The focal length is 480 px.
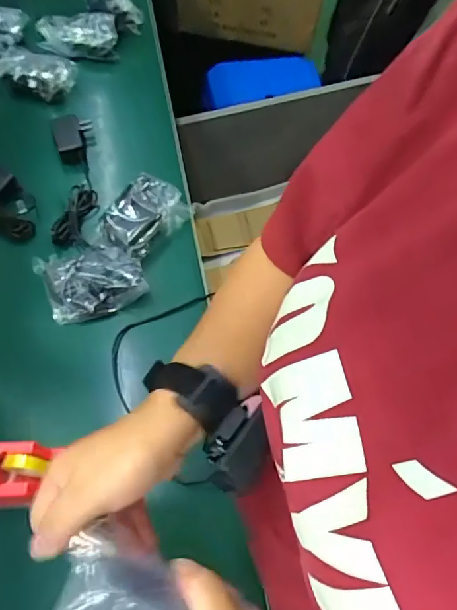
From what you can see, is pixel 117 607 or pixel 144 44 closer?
pixel 117 607

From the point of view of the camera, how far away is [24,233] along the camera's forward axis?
65.3 cm

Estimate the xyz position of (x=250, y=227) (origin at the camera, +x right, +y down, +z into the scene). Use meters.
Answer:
(0.054, -0.189, 1.171)

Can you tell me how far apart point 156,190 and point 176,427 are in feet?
1.451

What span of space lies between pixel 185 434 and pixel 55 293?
1.173 ft

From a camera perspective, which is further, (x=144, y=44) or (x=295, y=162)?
(x=295, y=162)

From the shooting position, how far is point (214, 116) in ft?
3.008

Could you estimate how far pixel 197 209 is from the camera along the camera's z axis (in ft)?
3.649

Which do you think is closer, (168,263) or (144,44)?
(168,263)

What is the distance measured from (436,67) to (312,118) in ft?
2.624

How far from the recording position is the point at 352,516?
0.206 metres

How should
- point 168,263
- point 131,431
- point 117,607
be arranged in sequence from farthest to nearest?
point 168,263 → point 131,431 → point 117,607

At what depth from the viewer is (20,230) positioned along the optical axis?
0.652 meters

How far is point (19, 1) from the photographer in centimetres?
193.2

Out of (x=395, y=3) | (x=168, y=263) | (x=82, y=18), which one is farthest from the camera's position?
(x=395, y=3)

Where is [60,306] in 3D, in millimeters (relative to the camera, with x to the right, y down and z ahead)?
(-206, 2, 594)

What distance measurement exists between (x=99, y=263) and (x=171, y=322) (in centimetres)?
11.8

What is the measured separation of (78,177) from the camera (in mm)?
735

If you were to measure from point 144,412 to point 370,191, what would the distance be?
19.0cm

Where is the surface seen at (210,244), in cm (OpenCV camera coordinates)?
(-4.4, -14.7, 117.2)

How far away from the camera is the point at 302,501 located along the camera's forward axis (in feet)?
0.770

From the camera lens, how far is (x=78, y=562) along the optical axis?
0.265m

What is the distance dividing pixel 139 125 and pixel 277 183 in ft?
1.097
